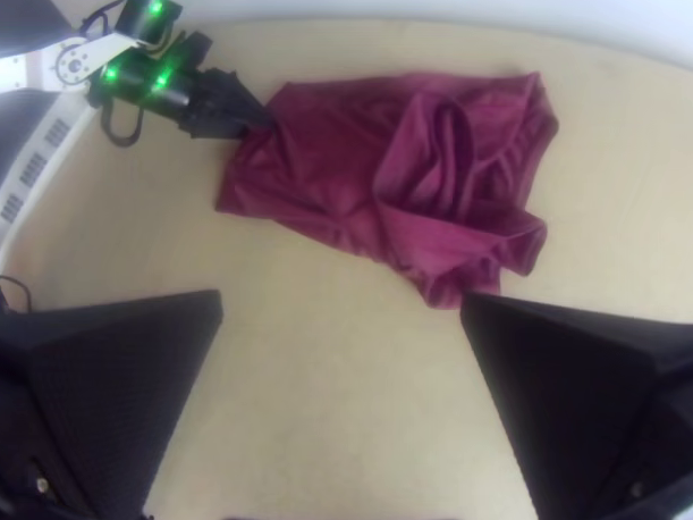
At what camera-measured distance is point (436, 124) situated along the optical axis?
0.317 meters

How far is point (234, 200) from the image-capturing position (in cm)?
42.7

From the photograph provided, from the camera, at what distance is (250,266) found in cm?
39.7

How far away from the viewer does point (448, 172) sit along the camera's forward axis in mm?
324

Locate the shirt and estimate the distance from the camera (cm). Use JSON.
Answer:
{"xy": [331, 158], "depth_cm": 40.6}

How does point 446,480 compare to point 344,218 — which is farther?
point 344,218

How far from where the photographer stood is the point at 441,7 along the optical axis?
20.87 inches

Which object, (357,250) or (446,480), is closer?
(446,480)

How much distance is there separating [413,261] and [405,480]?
18.2 centimetres

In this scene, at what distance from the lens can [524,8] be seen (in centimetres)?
46.2

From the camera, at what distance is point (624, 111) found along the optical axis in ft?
1.081

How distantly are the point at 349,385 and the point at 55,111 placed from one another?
1.175 m

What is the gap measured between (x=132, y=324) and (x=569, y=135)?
413 mm

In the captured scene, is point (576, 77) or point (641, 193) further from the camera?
point (576, 77)

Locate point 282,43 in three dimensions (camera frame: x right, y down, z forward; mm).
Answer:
(-103, -344, 551)

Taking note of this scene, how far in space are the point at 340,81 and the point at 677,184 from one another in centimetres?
41.8

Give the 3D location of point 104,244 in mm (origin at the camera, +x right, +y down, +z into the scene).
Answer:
(-348, -11, 486)

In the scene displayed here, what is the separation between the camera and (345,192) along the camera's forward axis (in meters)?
0.376
